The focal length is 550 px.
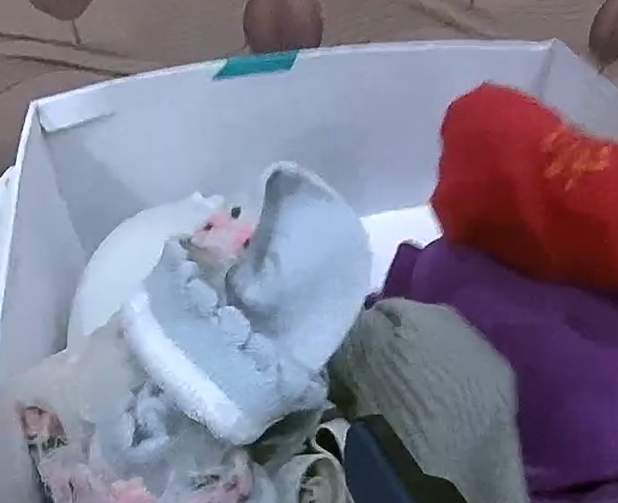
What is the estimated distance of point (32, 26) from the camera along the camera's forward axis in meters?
0.317

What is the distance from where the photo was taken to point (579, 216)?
0.154 meters

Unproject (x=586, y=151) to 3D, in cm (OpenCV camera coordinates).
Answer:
(8.8, -3.0, 15.5)

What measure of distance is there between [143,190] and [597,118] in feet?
0.814

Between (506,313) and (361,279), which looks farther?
(506,313)

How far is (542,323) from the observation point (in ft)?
0.570

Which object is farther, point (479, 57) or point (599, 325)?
point (479, 57)

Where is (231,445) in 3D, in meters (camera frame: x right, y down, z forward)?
(-0.016, 0.044, 0.118)

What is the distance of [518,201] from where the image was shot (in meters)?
0.167

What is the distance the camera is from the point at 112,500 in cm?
11.1

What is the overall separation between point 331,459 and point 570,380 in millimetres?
85

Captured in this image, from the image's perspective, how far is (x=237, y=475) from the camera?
117mm

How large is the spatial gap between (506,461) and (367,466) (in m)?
0.068

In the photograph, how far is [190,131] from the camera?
0.258 m

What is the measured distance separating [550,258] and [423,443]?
2.82 inches

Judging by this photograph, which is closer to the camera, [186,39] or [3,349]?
[3,349]

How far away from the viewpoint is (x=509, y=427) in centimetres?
15.1
